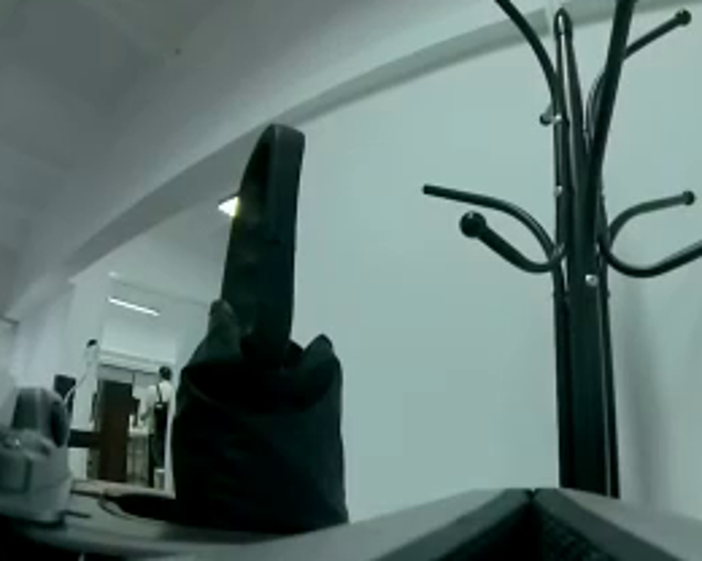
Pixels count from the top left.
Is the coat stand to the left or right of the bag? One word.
Right

Between the spot at 257,392 and the coat stand at 587,268, how far is it?
30.0 centimetres.

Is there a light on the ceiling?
Yes, there is a lit light on the ceiling in the background.

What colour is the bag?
Black or very dark

